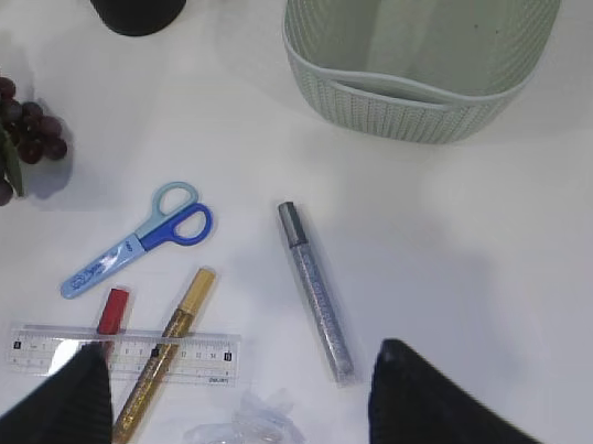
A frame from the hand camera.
In the left-right direction, how far is the ruler located at (x=125, y=353) from the fingers? Use a full sentence.
Taken left-right from the claw, the ruler located at (x=125, y=353) is located 0.074 m left.

Looking down the gripper's axis, how far ahead of the tips is the ruler located at (x=125, y=353)? Use a full sentence.
In the pointing direction, the distance still to close between the jaws and the ruler located at (x=125, y=353) is 0.211 m.

